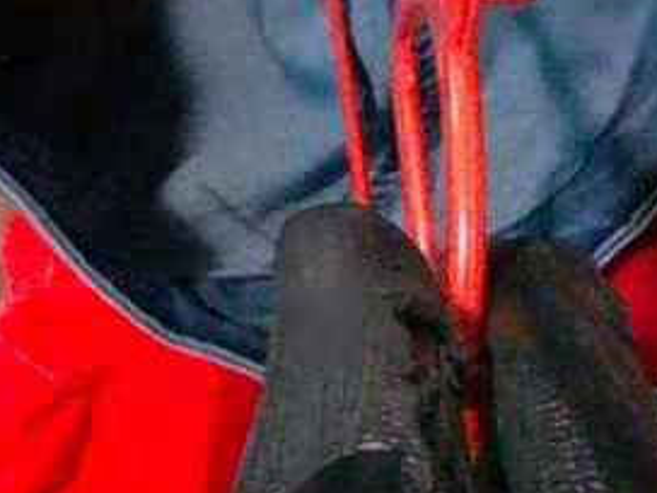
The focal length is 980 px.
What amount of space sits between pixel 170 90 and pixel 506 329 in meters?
0.189

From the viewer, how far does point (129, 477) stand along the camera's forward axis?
0.878 feet

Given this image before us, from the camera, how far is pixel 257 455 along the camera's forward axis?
66mm

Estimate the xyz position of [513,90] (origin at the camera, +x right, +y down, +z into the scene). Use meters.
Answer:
(0.038, -0.032, 0.198)

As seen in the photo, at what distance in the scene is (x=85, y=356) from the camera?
0.952 feet

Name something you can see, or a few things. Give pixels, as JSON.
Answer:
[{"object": "hook", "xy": [440, 51]}]

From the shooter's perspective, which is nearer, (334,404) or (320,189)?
(334,404)

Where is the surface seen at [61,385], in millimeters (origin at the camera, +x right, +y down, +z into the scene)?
(-76, 40, 289)

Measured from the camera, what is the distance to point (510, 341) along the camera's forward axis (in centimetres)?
7.7

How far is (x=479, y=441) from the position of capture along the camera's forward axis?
0.073m

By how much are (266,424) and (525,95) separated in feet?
0.467

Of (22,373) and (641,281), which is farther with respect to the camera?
(22,373)

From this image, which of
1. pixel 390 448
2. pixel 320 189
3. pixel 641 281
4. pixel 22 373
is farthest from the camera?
pixel 22 373

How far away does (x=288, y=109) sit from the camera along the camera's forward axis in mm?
248

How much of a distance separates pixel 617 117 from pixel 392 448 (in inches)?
5.31

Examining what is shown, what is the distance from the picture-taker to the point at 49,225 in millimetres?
190

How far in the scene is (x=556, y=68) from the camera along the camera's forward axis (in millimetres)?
191

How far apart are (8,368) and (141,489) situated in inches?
2.77
